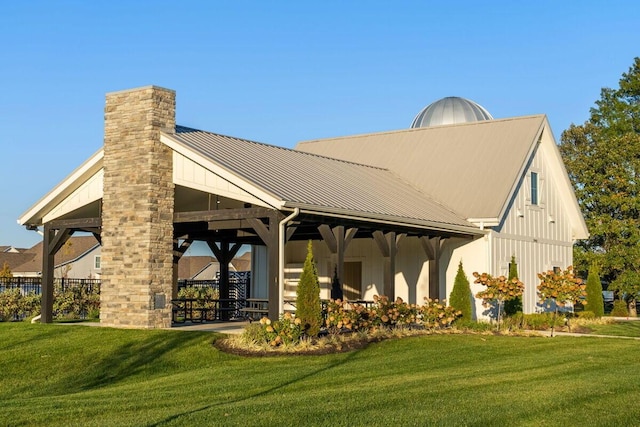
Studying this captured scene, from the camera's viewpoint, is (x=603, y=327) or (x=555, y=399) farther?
(x=603, y=327)

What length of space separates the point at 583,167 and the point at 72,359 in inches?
1107

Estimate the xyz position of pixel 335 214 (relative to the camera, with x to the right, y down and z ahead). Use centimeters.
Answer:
(35, 2, 1928)

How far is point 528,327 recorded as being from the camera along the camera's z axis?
24.4 meters

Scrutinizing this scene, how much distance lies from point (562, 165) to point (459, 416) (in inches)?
830

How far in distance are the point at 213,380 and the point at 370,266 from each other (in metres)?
13.4

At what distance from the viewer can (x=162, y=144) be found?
66.5ft

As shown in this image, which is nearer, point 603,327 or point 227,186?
point 227,186

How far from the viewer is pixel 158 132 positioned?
793 inches

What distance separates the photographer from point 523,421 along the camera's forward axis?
9859 millimetres

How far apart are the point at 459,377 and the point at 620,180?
25.2 metres

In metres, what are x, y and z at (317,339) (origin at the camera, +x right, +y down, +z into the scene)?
(-0.05, 2.65, 18.12)

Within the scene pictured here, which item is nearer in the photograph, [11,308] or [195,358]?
[195,358]

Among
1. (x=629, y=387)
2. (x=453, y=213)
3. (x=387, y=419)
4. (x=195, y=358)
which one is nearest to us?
(x=387, y=419)

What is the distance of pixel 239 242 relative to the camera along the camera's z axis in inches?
1024

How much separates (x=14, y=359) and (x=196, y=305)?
1222 centimetres

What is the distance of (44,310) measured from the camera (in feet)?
73.4

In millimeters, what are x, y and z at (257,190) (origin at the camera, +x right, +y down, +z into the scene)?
(-1336, -492, 18406)

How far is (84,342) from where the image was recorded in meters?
17.8

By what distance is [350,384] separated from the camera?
13062mm

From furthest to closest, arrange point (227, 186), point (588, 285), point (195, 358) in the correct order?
point (588, 285), point (227, 186), point (195, 358)

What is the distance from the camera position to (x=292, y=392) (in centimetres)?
1234

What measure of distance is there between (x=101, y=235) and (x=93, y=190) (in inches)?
63.9
